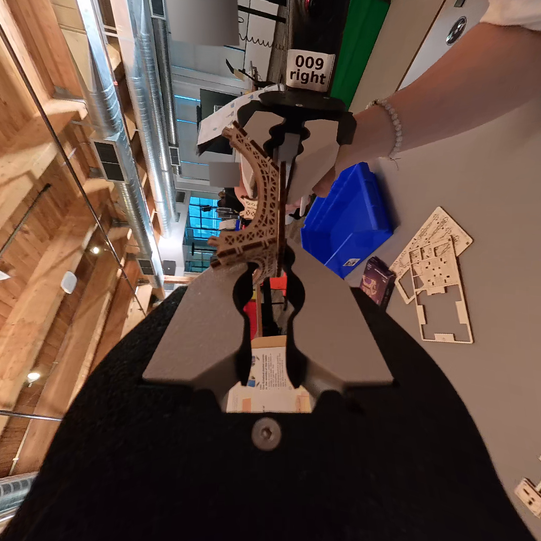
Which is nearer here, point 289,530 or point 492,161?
point 289,530

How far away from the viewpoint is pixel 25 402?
318.0 cm

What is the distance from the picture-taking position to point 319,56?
20.0 cm

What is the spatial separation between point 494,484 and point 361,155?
0.280 meters

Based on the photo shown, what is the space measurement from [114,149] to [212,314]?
13.867 feet

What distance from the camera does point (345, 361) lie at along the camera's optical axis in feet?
0.227

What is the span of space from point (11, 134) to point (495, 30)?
13.697 feet

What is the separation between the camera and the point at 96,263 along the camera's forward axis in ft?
15.290

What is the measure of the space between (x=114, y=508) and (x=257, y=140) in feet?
0.545

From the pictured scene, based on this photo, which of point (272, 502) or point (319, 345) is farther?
point (319, 345)

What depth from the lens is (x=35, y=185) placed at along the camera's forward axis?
306.4cm

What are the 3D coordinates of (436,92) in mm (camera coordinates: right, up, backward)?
(172, 185, -250)

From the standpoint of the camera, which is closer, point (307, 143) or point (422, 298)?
point (307, 143)

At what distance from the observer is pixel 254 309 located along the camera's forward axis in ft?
6.674

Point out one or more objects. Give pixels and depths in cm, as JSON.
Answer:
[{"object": "small purple box", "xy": [376, 282], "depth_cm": 54.7}, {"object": "blue bin", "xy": [349, 214], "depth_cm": 71.2}, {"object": "laser-cut wooden lattice model", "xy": [261, 214], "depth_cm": 10.6}, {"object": "grey table", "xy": [481, 385], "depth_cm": 34.1}, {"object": "instruction sheet", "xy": [270, 375], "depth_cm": 58.7}]

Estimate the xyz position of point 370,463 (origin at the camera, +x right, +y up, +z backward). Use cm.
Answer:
(1.9, -3.6, -4.7)

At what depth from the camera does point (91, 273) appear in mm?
4529

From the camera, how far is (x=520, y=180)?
305 mm
